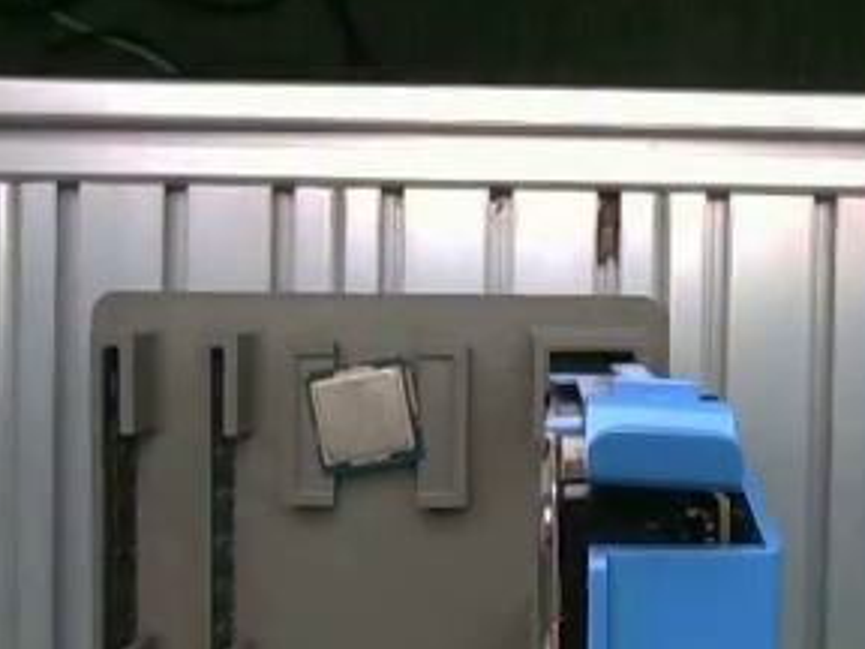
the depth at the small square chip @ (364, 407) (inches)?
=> around 16.5 inches
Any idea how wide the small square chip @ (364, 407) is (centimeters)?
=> around 3.7 centimeters
